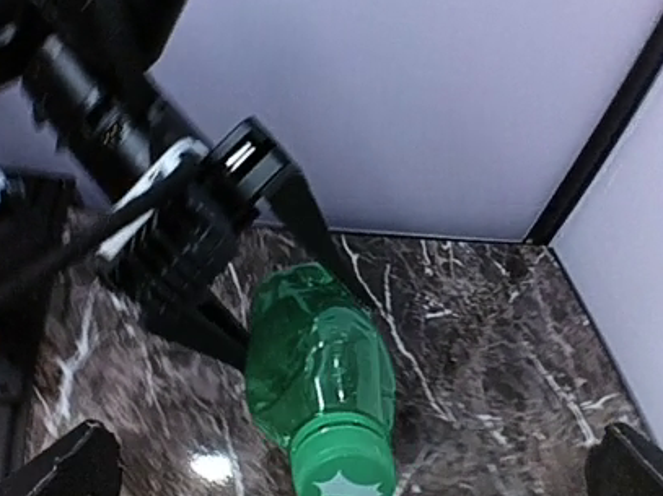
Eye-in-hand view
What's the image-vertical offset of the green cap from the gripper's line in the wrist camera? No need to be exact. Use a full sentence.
In the end effector frame, the vertical misalignment between the approach axis and the green cap is 43mm down.

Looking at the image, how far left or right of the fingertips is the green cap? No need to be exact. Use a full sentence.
Relative to the jaws, the side-to-side position of the green cap is 4mm left.

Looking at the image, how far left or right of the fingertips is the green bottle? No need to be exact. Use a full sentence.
Measured left/right from the fingertips, the green bottle sits 12mm left.

